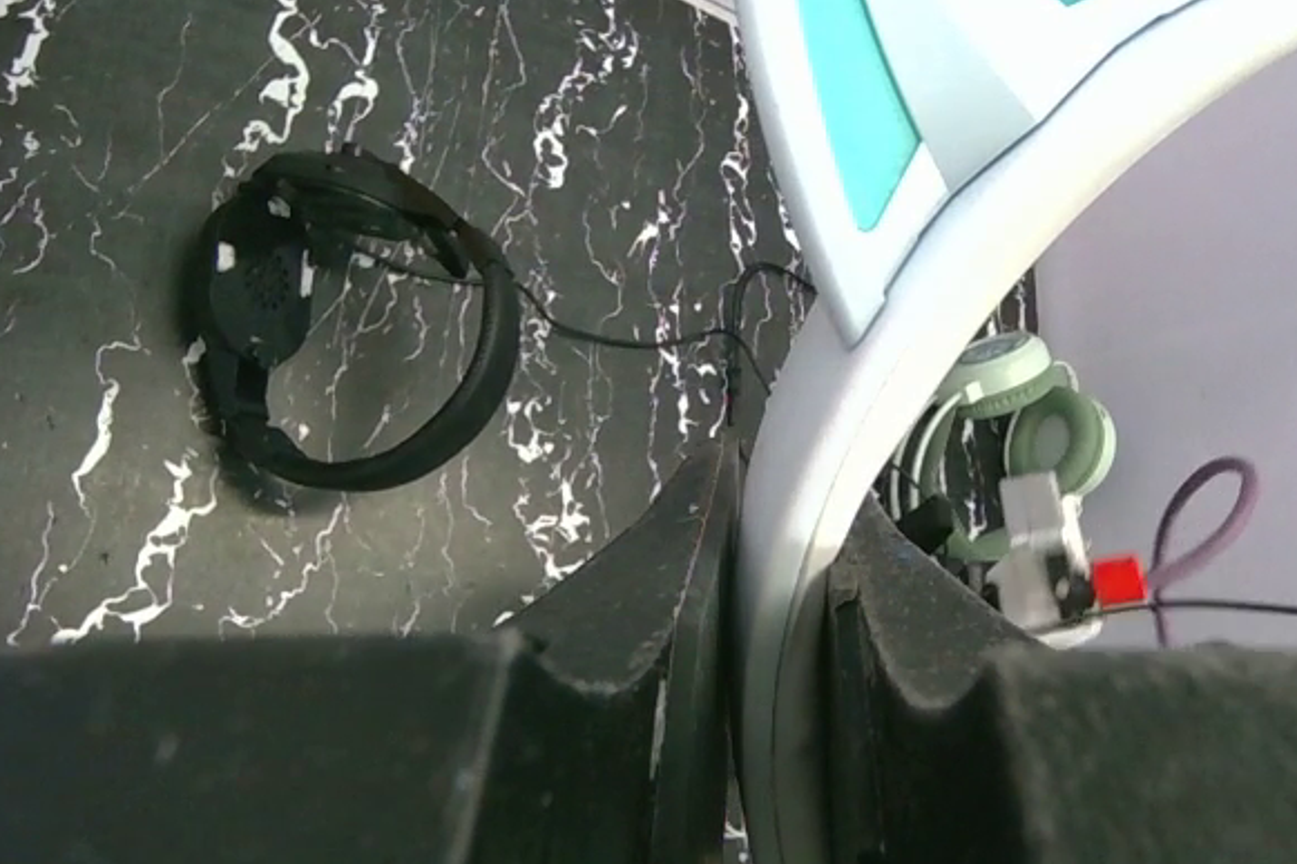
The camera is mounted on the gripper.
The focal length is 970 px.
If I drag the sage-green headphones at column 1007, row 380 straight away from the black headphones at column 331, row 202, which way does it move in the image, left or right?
right
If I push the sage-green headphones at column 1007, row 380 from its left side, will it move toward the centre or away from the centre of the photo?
away from the centre
